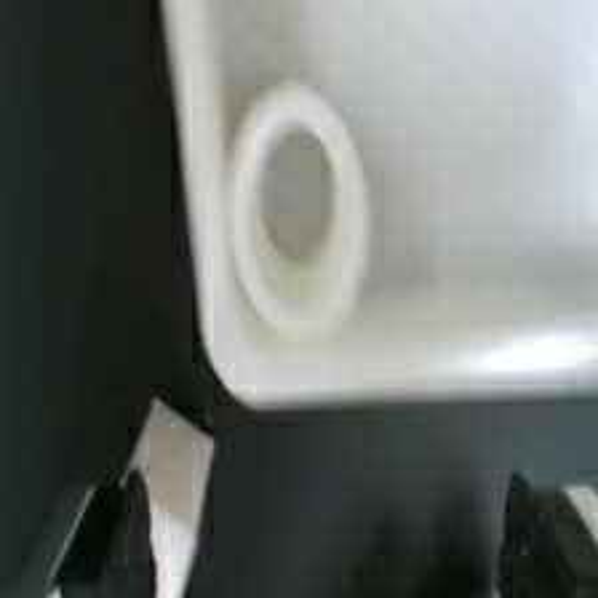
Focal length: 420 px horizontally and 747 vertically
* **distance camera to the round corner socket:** 5 inches
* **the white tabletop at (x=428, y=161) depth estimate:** 5 inches
